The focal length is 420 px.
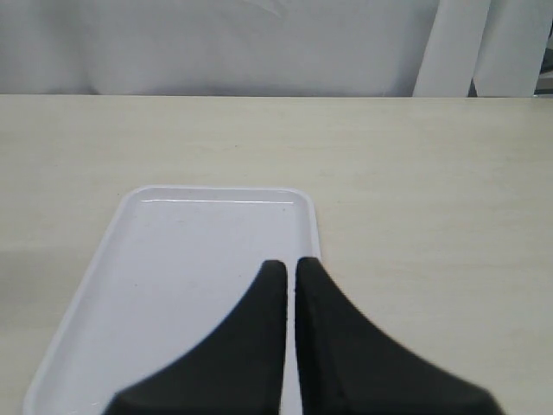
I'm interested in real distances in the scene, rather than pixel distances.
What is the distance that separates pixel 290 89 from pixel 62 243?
0.392 meters

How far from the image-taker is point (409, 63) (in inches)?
24.57

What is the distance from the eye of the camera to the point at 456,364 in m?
0.297

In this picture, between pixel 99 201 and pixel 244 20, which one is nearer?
pixel 99 201

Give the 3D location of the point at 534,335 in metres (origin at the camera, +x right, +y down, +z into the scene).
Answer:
(0.191, 0.107, 0.317)

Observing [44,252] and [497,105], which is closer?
[44,252]

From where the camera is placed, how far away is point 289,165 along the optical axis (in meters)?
0.489

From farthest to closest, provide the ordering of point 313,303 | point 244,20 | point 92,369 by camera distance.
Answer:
point 244,20, point 92,369, point 313,303

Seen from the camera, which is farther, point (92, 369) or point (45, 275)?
point (45, 275)

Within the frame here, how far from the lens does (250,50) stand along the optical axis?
0.605 metres

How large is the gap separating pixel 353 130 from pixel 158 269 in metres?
0.321

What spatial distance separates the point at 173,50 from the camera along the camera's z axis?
601 millimetres

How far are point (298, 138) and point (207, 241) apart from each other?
211 millimetres

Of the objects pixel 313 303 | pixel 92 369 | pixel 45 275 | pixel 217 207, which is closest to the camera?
pixel 313 303

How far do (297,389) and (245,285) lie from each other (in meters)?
0.094

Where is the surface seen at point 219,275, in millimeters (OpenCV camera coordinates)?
(-47, 71, 355)

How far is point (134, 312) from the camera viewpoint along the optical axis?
325mm

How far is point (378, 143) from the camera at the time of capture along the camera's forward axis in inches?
21.14

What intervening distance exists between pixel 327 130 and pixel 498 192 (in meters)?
0.215

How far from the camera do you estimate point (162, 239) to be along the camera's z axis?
0.387m

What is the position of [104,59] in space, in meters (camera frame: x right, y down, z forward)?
(-0.240, -0.185, 0.606)

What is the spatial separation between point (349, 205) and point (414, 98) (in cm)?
30.3

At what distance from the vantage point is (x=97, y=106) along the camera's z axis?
59.4cm
